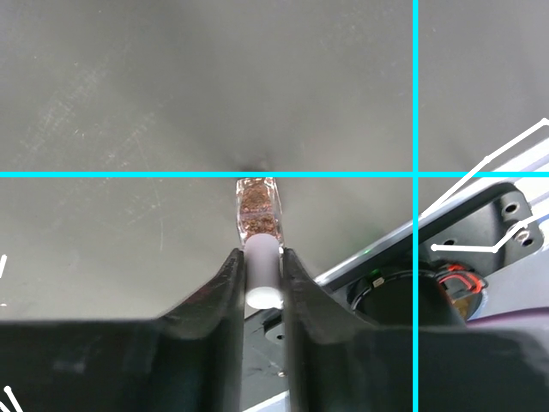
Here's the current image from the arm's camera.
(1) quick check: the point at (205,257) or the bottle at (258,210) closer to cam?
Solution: The bottle at (258,210)
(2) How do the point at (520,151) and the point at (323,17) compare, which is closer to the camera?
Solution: The point at (323,17)
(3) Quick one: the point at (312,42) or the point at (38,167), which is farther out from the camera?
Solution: The point at (38,167)
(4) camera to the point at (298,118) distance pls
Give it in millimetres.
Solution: Around 162 millimetres
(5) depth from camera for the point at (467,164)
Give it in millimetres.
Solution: Around 189 millimetres
